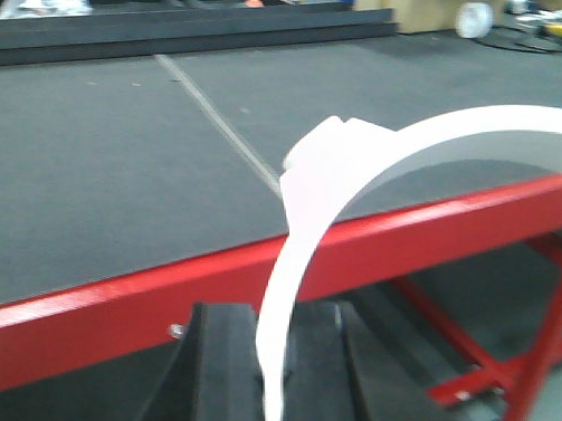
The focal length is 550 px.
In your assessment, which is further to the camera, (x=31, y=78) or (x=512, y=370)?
(x=512, y=370)

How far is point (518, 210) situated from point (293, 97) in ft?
1.765

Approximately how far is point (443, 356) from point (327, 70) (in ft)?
2.883

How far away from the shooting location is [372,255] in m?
0.759

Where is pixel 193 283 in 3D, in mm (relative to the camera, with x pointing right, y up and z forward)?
(-101, -84, 646)

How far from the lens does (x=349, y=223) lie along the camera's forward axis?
2.473 ft

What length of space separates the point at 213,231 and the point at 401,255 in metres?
0.265

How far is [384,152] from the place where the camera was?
0.143 meters

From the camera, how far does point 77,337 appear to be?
1.985 feet

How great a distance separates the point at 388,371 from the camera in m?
0.092

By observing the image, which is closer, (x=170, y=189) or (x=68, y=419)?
(x=170, y=189)

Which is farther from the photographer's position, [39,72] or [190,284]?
[39,72]

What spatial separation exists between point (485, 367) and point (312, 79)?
0.922m

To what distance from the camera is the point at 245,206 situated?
81.6 centimetres

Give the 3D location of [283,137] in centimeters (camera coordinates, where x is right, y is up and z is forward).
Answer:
(0.4, 13.6, 102.7)

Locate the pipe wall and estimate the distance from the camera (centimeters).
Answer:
[450, 128], 14.1 centimeters

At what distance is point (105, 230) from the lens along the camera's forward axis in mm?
744

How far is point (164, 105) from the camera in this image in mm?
1130
